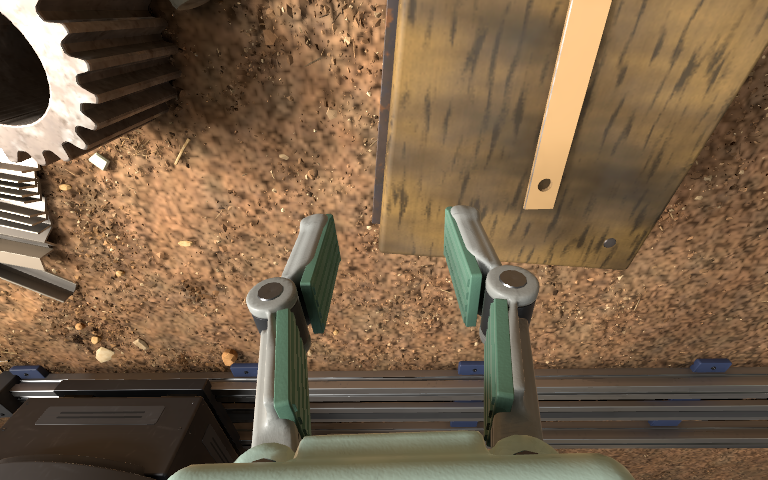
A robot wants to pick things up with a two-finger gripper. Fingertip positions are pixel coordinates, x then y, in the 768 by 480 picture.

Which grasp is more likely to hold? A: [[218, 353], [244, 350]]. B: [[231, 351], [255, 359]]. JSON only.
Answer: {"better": "A", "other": "finger_hits_object"}

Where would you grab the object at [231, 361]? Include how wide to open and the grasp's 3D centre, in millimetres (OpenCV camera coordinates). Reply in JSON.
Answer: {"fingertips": [[219, 349], [243, 356]], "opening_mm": 47, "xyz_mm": [-291, 215, 644]}

